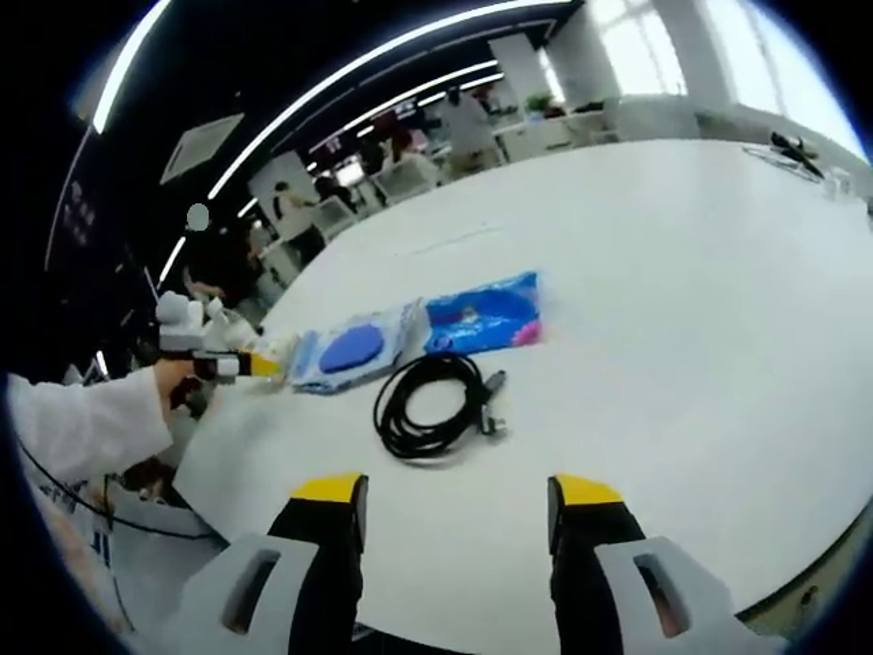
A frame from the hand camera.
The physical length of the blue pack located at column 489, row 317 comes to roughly 4.6 inches.
